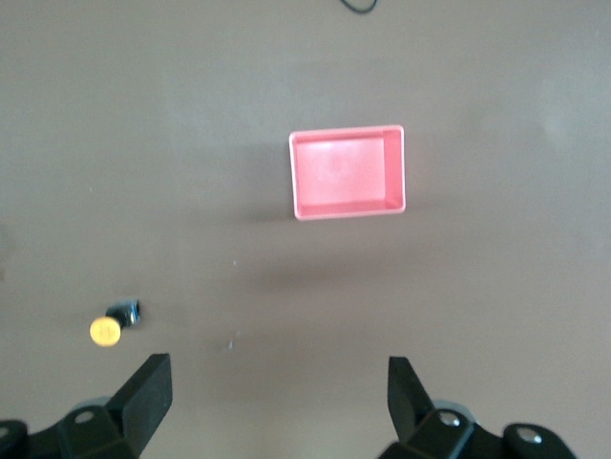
what is distance of the yellow button at 105,330 to the camera
Roughly is fine.
48 cm
What depth does the camera see the pink bin at 348,174 at? Roughly is fine.
54 cm
Quick check: width of the yellow button at 105,330? Roughly is fine.
4 cm
How far is the pink bin at 348,174 away from the yellow button at 105,330? Roughly is fine.
39 cm
